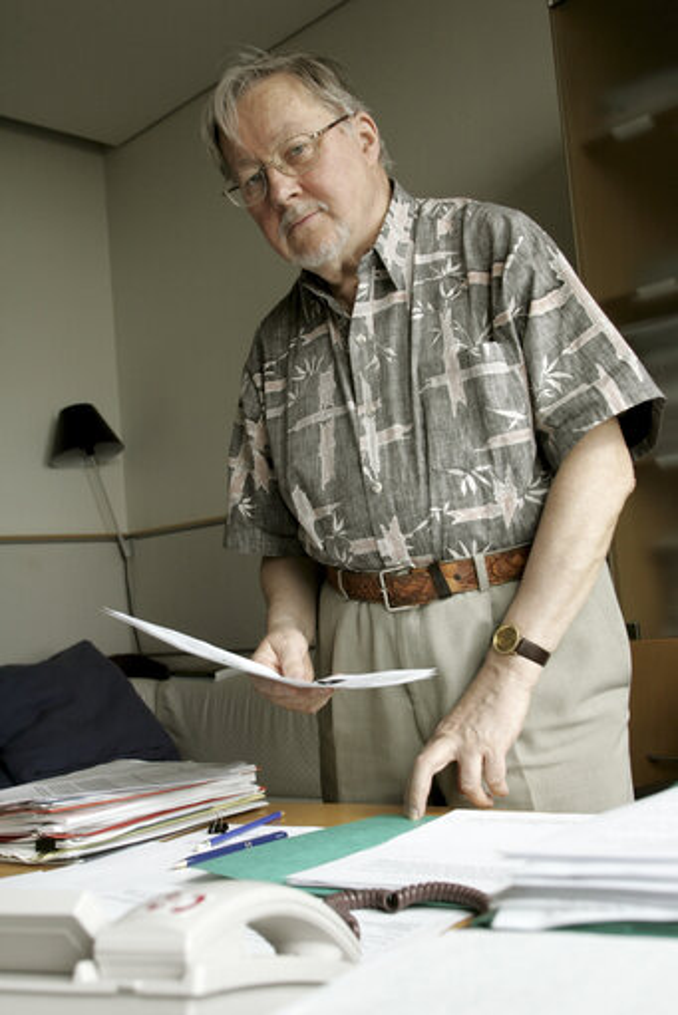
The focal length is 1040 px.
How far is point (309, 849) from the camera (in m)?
0.90
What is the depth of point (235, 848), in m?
1.03
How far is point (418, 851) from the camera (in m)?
0.85
